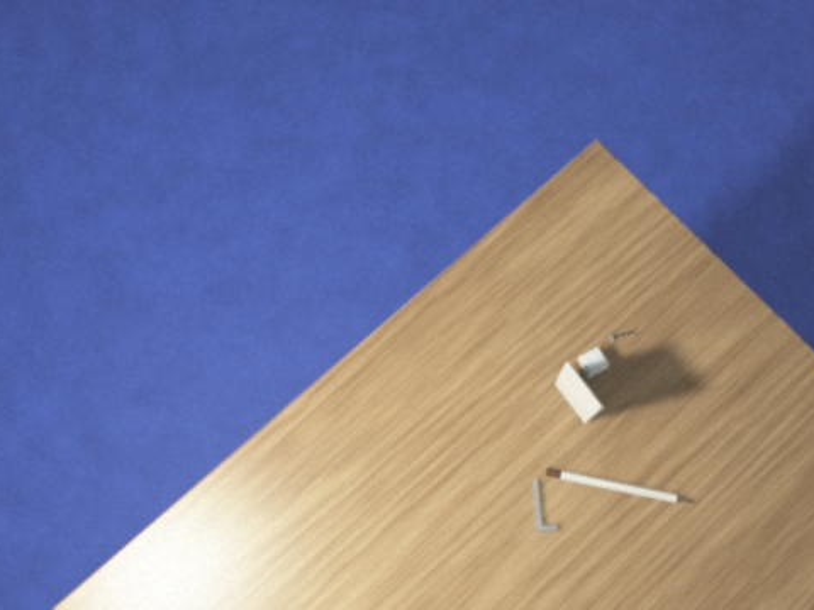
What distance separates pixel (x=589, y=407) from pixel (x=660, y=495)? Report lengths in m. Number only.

0.121

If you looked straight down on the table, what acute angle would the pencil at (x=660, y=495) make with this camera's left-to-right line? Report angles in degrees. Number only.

13

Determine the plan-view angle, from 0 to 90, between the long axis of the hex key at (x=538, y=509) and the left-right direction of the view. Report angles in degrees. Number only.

87

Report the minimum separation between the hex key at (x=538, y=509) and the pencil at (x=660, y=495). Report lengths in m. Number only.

0.008

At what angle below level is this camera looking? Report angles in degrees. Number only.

75

